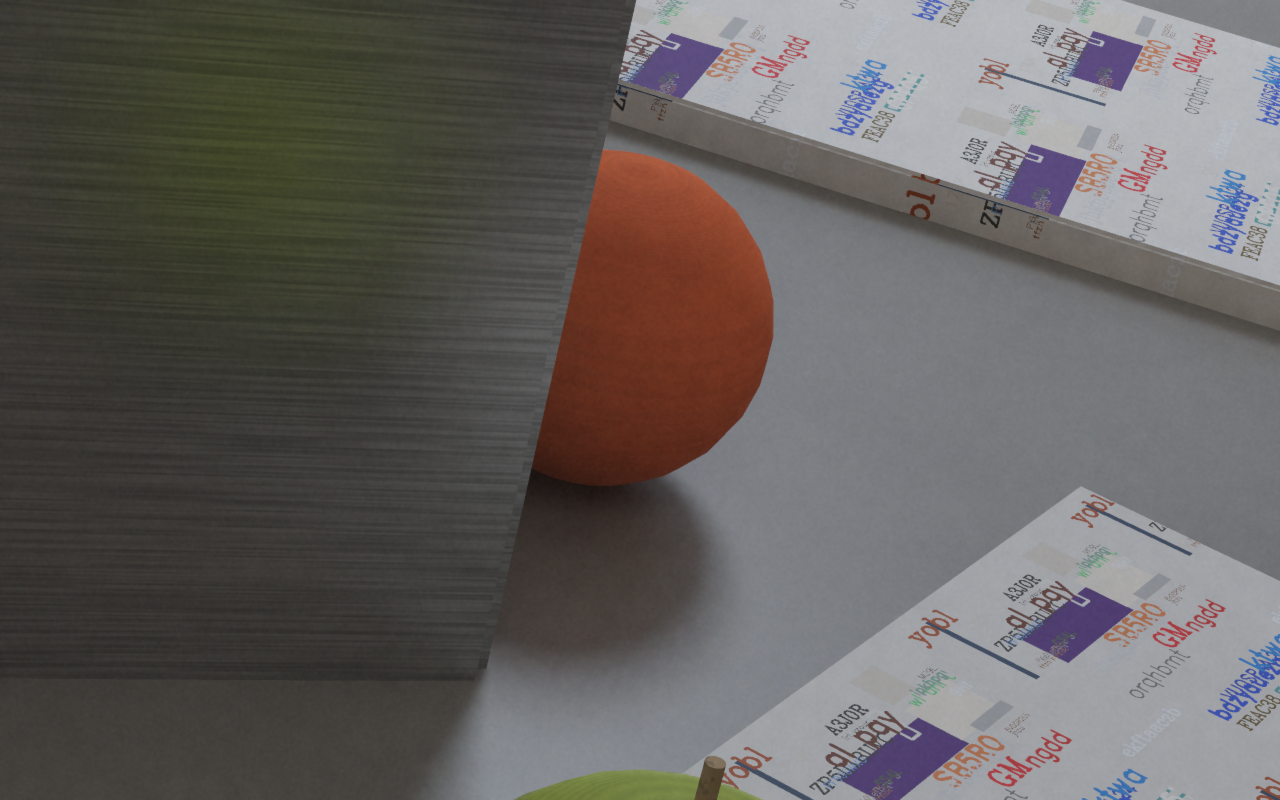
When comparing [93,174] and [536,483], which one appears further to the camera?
[536,483]

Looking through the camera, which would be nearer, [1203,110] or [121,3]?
[121,3]

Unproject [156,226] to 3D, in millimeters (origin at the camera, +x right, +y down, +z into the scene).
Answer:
(-66, -24, 463)

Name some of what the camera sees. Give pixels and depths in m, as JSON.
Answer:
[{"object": "ball", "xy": [654, 328], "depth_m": 0.547}]

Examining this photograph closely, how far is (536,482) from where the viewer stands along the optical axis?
57.8 cm

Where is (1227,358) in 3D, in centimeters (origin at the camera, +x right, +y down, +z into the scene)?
(11.8, -0.8, 68.3)

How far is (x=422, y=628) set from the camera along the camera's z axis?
511 millimetres

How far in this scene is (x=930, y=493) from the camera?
605 millimetres

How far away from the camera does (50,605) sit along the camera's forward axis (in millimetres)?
489

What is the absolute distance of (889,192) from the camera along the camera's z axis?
2.339ft

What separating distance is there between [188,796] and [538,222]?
0.095 metres

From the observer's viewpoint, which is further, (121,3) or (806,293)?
(806,293)

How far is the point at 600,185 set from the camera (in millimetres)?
555

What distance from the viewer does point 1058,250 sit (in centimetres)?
70.7

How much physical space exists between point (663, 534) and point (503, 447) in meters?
0.078

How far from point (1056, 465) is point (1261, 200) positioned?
13.8 cm

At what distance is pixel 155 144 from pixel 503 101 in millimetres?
49

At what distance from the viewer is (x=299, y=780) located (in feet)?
1.594
